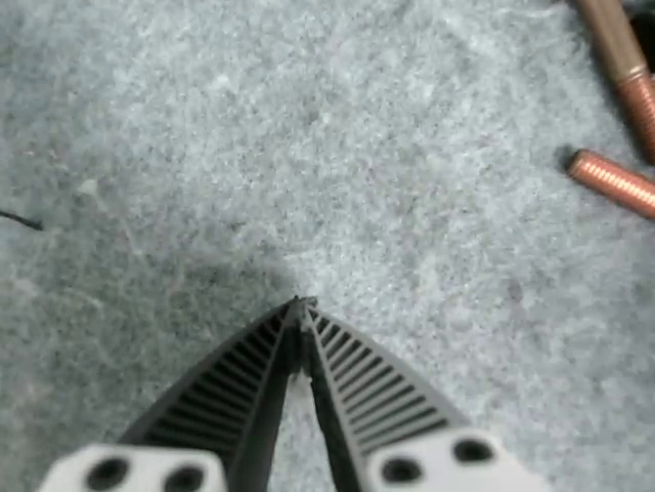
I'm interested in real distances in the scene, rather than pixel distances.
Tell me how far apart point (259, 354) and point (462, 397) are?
6.4 centimetres

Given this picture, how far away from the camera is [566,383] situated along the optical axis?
0.439 feet

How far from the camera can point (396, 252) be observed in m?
0.14

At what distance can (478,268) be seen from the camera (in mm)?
136

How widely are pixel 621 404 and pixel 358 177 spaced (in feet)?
0.33

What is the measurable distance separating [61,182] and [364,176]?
0.09m

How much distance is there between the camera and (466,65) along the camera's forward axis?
0.14m

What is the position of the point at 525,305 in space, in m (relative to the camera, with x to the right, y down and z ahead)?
(0.058, 0.018, 0.135)

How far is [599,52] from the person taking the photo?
0.453 ft

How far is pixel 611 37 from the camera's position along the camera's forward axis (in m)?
0.13

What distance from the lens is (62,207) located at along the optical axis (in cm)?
14.0

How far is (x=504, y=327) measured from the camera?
135 mm

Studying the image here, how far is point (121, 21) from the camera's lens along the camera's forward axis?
0.472 ft

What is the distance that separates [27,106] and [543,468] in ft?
0.62

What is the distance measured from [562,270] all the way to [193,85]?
12.3 cm

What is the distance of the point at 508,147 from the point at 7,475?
0.18m

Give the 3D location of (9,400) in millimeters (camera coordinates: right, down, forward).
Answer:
(-94, 46, 137)

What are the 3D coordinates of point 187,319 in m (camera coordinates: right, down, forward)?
(-0.041, 0.022, 0.137)
